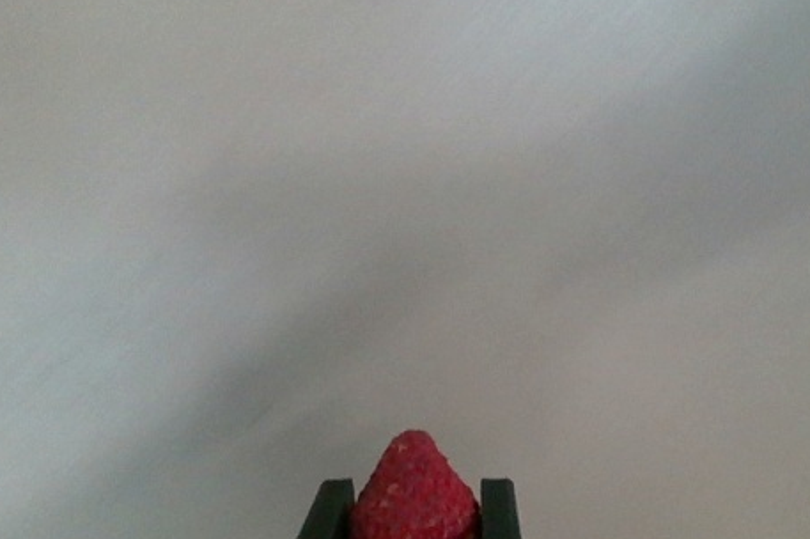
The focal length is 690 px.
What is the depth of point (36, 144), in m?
0.243
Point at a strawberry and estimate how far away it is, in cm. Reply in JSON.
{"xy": [415, 516], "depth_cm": 13.6}
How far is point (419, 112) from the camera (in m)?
0.242
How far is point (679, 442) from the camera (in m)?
0.268
